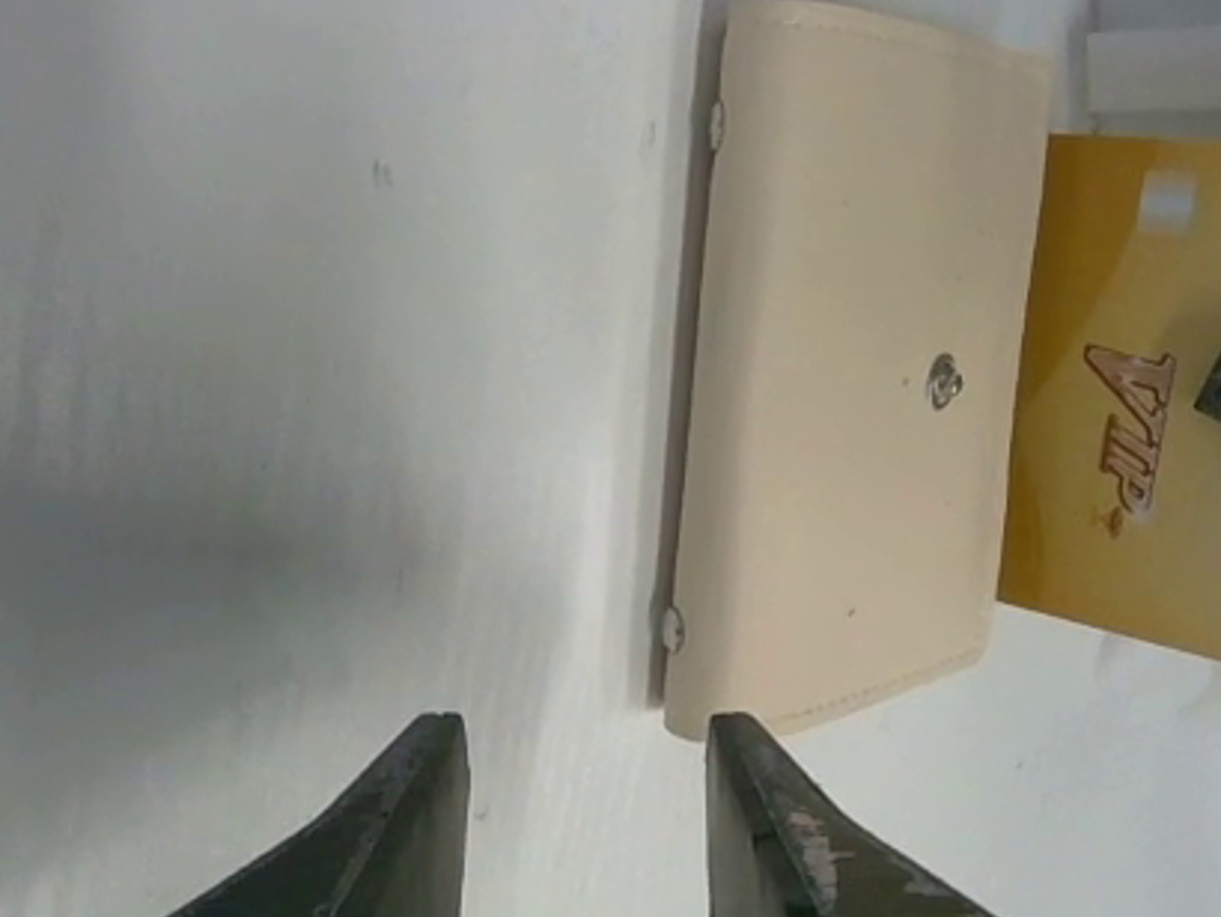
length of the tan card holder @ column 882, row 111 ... 10 centimeters
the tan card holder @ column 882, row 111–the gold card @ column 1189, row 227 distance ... 6 centimeters
